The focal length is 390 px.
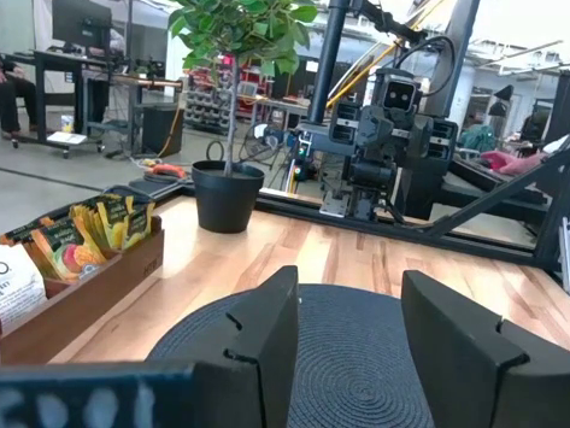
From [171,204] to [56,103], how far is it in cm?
340.1

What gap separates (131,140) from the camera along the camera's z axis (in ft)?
11.657

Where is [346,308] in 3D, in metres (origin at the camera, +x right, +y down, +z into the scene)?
(0.064, 0.097, 0.397)

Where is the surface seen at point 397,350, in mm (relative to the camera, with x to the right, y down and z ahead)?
(101, 123, 343)

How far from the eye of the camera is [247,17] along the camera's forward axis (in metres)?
0.513

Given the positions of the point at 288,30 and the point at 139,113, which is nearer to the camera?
the point at 288,30

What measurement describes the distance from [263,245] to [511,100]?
3643mm

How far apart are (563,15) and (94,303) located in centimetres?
401.7

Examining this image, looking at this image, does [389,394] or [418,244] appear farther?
[418,244]

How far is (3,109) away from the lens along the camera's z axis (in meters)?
3.409

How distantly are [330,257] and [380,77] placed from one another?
27.0 cm

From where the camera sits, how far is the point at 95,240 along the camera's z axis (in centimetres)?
39.7

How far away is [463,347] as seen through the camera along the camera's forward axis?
0.226ft

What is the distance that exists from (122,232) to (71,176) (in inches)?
112.90

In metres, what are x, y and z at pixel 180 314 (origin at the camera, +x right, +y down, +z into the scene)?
(-0.094, 0.091, 0.362)

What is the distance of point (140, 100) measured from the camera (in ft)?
11.660

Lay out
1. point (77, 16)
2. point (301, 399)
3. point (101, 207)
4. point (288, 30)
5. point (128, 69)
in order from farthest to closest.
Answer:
point (128, 69), point (77, 16), point (288, 30), point (101, 207), point (301, 399)

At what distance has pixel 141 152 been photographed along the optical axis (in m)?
3.587

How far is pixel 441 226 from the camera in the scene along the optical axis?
1.972ft

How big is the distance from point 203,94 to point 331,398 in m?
3.912

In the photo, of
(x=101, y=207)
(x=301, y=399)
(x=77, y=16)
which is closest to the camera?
(x=301, y=399)

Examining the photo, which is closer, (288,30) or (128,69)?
(288,30)

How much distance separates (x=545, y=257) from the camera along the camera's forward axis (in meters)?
0.606
